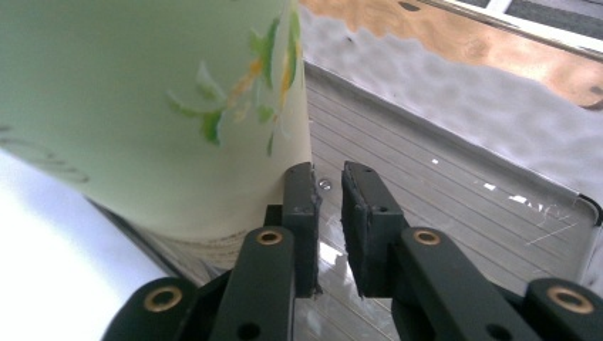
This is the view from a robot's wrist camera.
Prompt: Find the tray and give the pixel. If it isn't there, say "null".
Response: (441, 176)

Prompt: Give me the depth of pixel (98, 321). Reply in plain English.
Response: From the viewpoint of this photo, pixel (98, 321) is 15.9 centimetres away.

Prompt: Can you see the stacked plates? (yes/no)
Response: no

